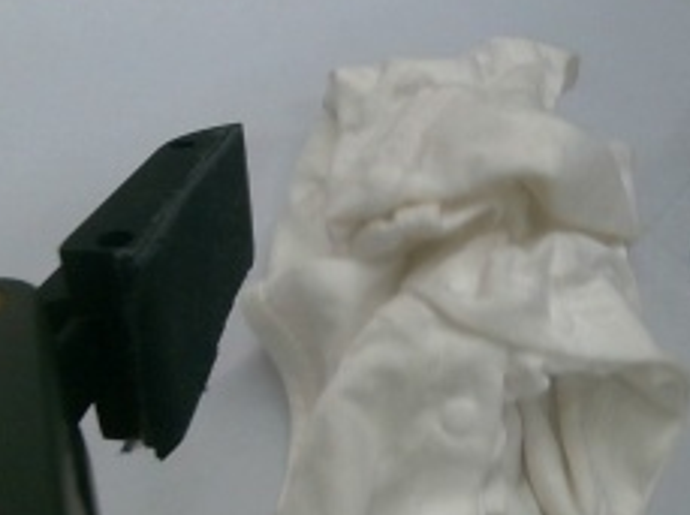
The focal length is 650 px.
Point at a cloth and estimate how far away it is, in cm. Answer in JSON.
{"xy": [459, 365], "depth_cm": 16.8}
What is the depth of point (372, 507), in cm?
15.8
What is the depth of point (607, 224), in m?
0.21
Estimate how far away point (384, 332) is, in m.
0.17
